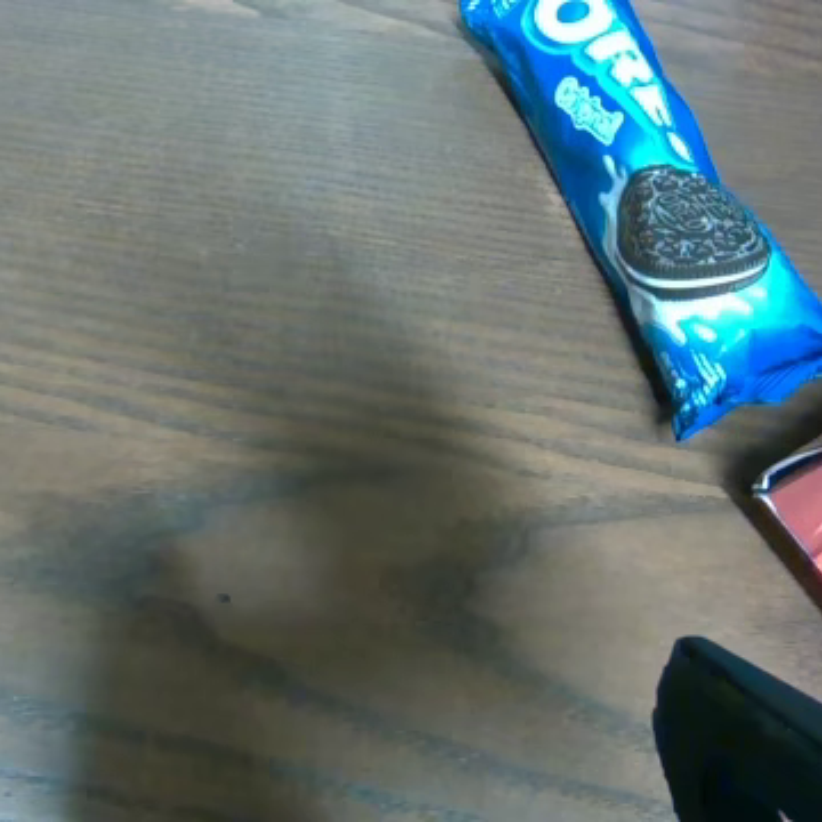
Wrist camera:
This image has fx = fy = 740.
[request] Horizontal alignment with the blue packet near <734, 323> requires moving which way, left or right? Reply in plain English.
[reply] To bring the tool in line with the blue packet near <734, 323>, nudge it right.
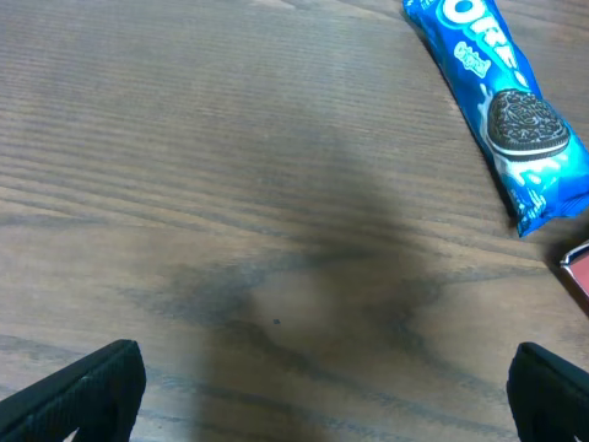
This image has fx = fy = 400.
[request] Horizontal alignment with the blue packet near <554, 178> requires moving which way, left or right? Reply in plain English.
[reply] To bring the tool in line with the blue packet near <554, 178>, nudge it right.
